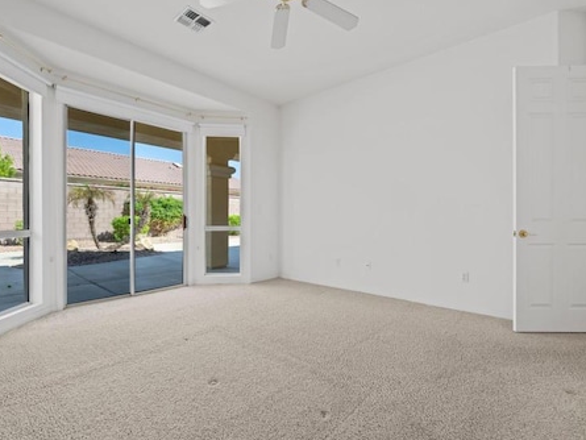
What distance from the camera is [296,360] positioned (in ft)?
7.87

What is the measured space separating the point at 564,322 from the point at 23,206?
5.65 m

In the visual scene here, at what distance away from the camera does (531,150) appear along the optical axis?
117 inches

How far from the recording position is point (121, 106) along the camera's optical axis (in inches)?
165

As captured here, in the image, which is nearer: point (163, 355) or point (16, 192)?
point (163, 355)

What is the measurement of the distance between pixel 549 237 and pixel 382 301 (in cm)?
192

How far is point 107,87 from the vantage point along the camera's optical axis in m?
4.02

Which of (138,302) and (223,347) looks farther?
(138,302)

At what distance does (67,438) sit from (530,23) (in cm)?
490

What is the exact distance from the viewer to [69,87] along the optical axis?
3729mm

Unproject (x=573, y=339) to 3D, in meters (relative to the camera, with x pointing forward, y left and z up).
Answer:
(2.75, -2.49, -1.06)

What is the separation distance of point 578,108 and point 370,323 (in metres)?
2.84

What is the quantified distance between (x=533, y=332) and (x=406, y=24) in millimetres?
3284

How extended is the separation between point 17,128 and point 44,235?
1.17 metres

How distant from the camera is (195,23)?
3209 millimetres

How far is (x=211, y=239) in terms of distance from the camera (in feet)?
17.3

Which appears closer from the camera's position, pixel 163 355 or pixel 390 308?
pixel 163 355

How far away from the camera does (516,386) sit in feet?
6.50

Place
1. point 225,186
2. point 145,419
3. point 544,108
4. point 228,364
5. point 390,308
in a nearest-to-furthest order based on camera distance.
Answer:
point 145,419
point 228,364
point 544,108
point 390,308
point 225,186

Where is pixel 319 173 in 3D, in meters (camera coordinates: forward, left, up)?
(5.12, -0.43, 0.75)

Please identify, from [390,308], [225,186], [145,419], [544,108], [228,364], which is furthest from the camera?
[225,186]

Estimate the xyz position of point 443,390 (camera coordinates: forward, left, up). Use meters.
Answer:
(1.94, -0.94, -1.06)

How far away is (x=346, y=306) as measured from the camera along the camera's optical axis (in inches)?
152
